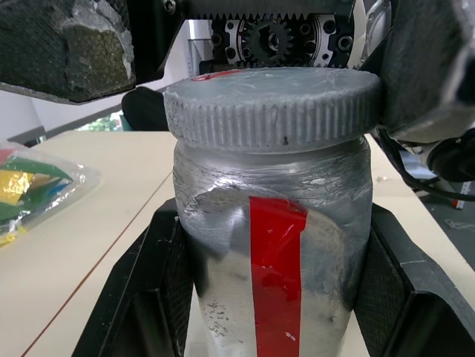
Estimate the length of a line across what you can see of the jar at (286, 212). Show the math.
Actual size ≈ 4.5 cm
Opposite edges: (178, 212), (370, 212)
Size in pixels = 370 - 178 = 192 px
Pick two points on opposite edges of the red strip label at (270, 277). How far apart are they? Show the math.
Actual size ≈ 1.1 cm
Opposite edges: (251, 277), (300, 277)
Size in pixels = 300 - 251 = 49 px
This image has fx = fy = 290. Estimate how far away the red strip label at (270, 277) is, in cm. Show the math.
Depth = focal length · actual size / size in pixels = 290 · 1.1 / 49 = 6.5 cm
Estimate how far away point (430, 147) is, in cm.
25.2
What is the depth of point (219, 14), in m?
0.107
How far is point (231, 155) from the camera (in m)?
0.058
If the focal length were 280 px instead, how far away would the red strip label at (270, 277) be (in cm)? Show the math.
Depth = focal length · actual size / size in pixels = 280 · 1.1 / 49 = 6.3 cm
